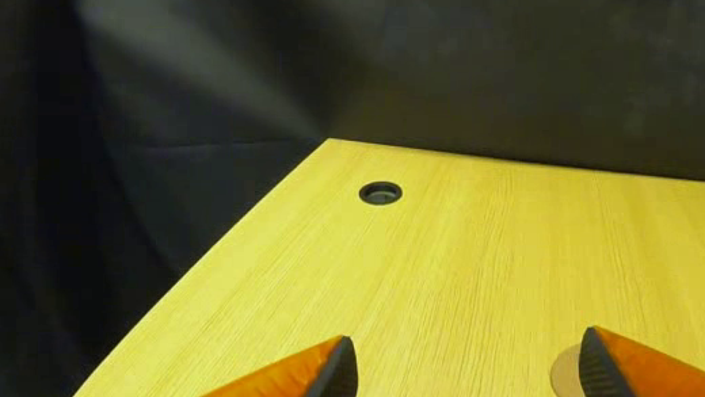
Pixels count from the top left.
Measured point to point, the surface at <202, 217> and the surface at <444, 99> are 48.9 centimeters apart.
Taking depth into account, the surface at <465, 198> and the surface at <635, 294> are 24.0 centimeters apart.
The distance between the camera and the surface at <635, 294> comes out to 33.0 centimeters.
Of the surface at <567, 125> and the surface at <202, 217>, the more distant from the viewpoint is the surface at <202, 217>.
The distance separating the surface at <128, 239> and the surface at <651, 103> is roughly 91.5 centimeters.
Comparing how far the surface at <465, 198> and the surface at <128, 239> are from the camera, the farther is the surface at <128, 239>.
The estimated depth of the surface at <444, 99> from the camera is 55.7 centimeters.
